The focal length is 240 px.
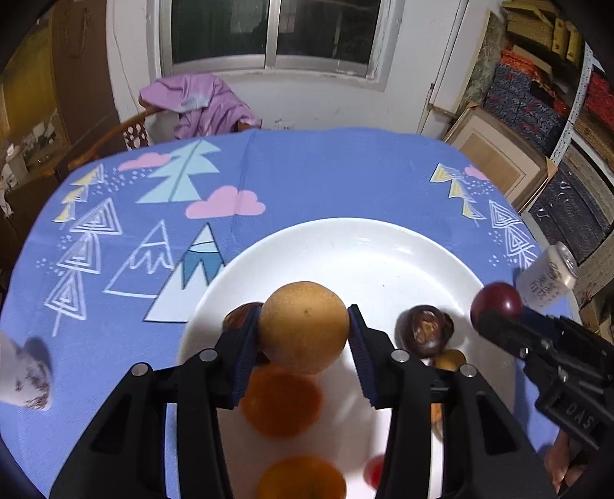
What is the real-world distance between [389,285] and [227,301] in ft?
0.435

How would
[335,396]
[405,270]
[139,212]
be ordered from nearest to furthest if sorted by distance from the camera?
[335,396]
[405,270]
[139,212]

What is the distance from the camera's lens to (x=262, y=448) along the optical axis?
0.109 metres

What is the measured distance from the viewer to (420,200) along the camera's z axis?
0.285 metres

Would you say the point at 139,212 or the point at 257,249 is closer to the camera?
the point at 257,249

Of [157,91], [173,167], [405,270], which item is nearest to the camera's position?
[405,270]

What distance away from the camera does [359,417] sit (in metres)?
0.129

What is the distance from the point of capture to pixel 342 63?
3.027 feet

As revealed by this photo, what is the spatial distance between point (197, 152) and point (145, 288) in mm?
213

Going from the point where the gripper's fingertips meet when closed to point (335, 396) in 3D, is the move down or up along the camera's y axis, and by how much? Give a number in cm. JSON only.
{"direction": "down", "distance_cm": 6.2}

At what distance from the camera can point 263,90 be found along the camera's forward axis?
92.2 cm

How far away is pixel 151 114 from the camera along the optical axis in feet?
2.148

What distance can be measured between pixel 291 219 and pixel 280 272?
0.255 ft

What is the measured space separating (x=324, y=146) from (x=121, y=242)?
30.2 cm

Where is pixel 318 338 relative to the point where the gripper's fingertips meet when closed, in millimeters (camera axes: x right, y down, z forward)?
(7, 1, -35)

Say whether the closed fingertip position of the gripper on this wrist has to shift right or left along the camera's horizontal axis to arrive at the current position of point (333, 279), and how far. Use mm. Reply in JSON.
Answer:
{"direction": "right", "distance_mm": 25}

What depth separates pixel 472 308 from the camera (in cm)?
12.3

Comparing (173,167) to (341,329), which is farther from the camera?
(173,167)

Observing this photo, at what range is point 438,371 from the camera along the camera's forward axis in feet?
0.223

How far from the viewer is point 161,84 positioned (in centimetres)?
59.1

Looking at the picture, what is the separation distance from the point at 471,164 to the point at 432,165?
145mm

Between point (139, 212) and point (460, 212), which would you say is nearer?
point (139, 212)

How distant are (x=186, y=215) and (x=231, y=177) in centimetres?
7.5

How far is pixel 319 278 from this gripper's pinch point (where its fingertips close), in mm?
60

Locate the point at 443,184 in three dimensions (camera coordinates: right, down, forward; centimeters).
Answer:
(22.5, -11.0, 31.9)

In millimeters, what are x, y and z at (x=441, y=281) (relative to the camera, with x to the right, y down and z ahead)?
(127, 26, 188)

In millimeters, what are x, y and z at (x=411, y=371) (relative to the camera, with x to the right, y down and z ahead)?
(36, 40, 66)
